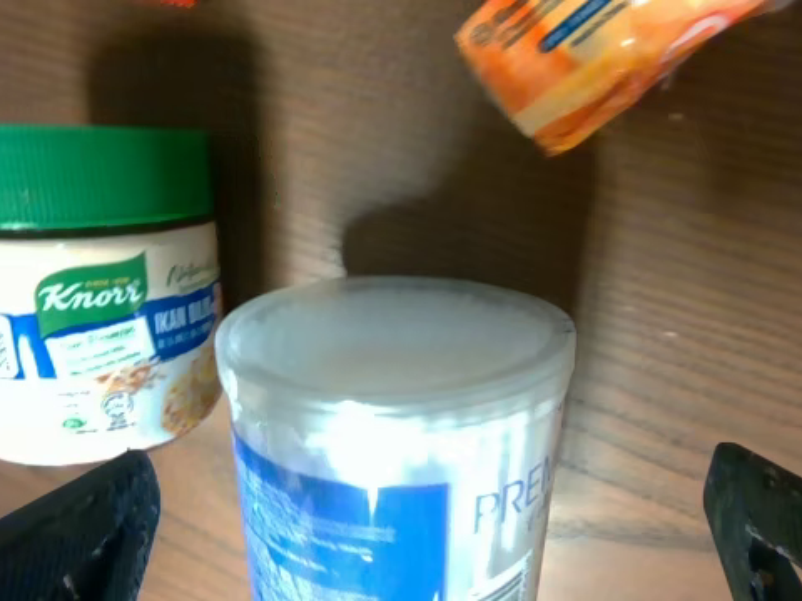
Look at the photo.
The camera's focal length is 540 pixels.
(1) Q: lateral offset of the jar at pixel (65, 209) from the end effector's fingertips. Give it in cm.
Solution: 7.9 centimeters left
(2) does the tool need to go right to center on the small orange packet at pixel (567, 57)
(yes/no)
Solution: yes
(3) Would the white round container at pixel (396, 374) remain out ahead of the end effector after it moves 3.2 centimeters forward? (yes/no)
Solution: no
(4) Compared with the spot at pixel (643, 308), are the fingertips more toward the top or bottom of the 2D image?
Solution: bottom
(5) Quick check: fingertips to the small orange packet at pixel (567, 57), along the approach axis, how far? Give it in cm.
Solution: 2.7 centimeters
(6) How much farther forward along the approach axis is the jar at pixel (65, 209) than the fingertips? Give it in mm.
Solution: 44 millimeters
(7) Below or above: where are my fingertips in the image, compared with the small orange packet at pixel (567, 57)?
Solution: below
